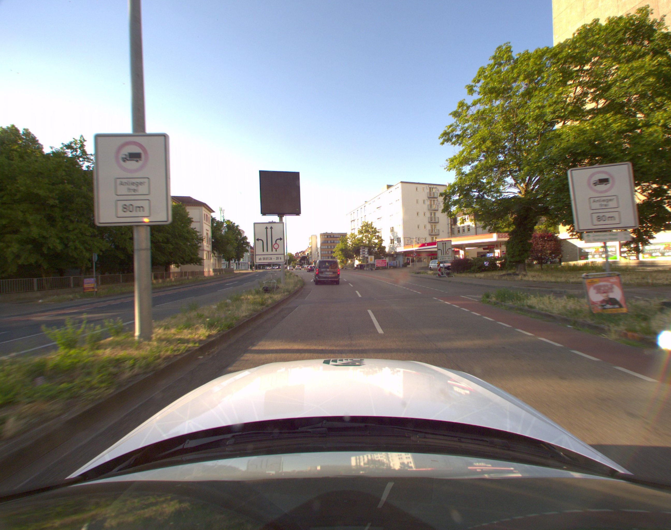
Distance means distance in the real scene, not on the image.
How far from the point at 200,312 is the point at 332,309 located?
3856mm

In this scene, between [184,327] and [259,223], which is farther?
[259,223]

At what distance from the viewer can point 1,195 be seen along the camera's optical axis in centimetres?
1615

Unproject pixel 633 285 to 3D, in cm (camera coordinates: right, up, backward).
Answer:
(1440, -104, -1231)

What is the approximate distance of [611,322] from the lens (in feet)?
17.8

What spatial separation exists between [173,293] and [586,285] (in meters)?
24.0

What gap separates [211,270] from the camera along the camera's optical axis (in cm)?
4916

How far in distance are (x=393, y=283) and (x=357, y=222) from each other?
62.3m

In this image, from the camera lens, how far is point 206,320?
6153mm

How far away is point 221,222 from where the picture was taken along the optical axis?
4993 centimetres

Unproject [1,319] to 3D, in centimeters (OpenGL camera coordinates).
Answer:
(-1241, -203, -921)

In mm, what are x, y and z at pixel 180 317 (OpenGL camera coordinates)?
(-4037, -1363, -6360)

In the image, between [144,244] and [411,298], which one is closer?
[411,298]

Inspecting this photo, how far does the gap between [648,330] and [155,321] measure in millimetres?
10472

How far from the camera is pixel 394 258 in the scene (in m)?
57.9

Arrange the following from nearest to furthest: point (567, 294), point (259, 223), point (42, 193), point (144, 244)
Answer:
point (567, 294), point (259, 223), point (42, 193), point (144, 244)

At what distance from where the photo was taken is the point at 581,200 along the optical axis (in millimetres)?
6212

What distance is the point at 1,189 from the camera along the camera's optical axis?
18.4m

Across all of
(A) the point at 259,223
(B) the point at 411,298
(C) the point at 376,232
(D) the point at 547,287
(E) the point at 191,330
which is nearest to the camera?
(E) the point at 191,330

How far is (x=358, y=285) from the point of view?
58.0 ft

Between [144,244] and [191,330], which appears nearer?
[191,330]

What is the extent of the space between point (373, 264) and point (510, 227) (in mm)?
37820

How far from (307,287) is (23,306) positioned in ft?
48.5
